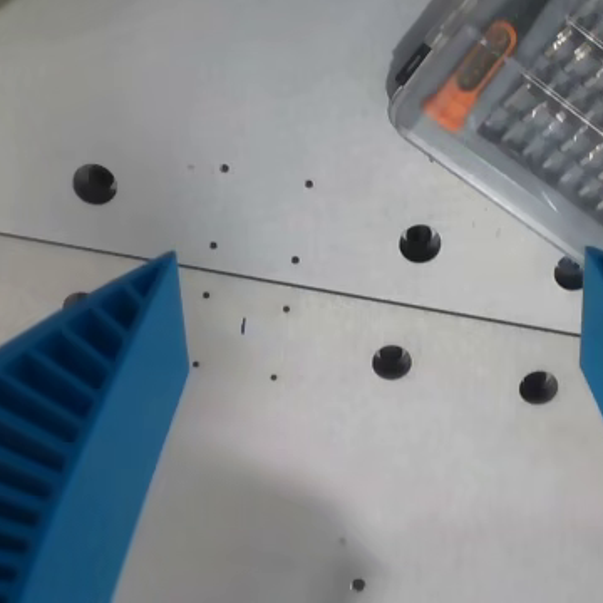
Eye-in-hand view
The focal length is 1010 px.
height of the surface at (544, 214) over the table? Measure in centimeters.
1.7cm
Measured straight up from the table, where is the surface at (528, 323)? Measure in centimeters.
0.0cm
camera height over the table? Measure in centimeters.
40.5cm
